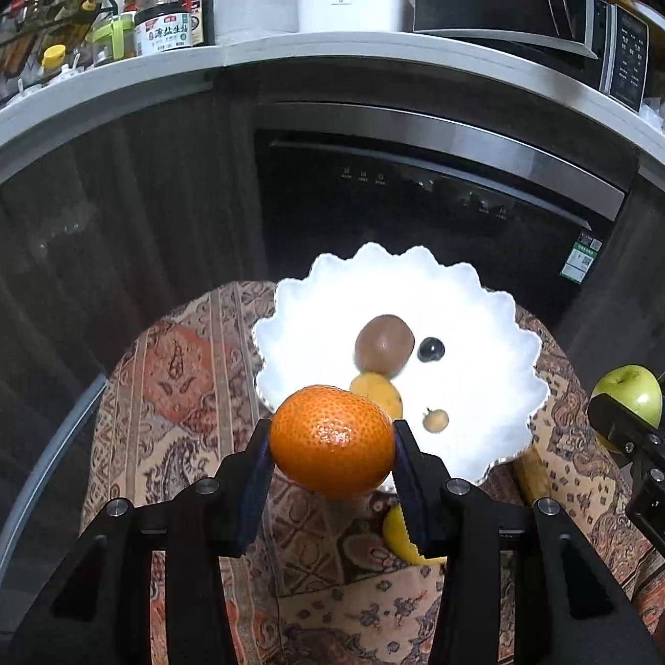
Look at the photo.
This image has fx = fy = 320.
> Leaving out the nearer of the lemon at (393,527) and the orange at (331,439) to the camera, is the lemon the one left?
yes
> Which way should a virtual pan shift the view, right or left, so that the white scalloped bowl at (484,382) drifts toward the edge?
left
